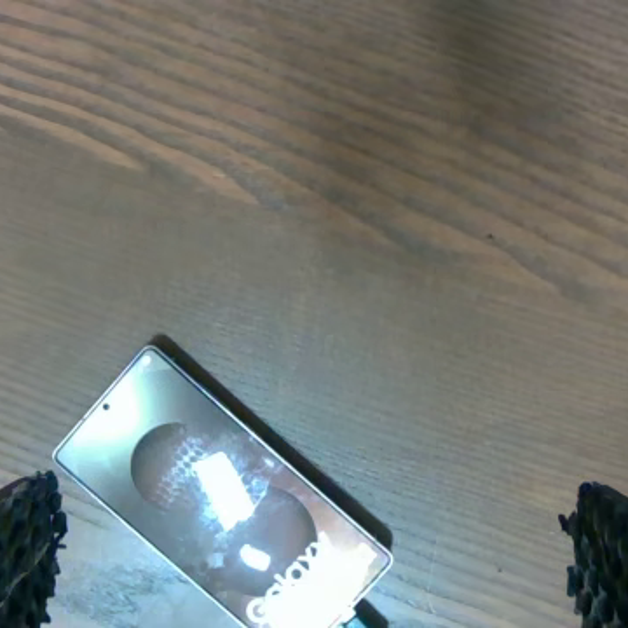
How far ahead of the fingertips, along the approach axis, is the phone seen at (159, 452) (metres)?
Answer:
0.148
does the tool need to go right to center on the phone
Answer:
no
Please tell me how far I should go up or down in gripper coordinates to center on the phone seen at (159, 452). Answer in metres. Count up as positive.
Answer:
-0.110
